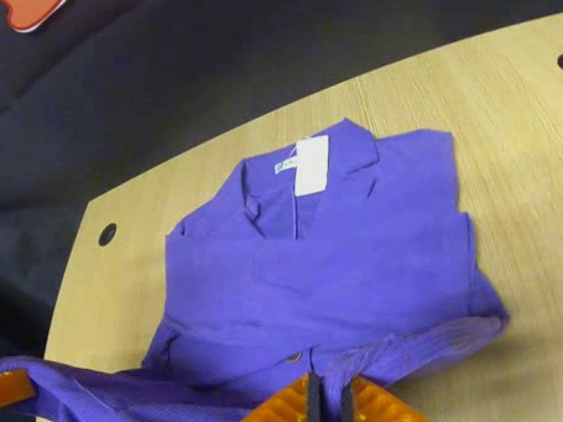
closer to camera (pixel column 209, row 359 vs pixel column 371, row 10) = pixel column 209, row 359
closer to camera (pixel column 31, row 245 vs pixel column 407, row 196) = pixel column 407, row 196
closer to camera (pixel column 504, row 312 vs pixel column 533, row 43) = pixel column 504, row 312
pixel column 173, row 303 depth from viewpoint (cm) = 45.3
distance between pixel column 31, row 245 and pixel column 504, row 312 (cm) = 111.8
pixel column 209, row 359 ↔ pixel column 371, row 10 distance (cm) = 53.4
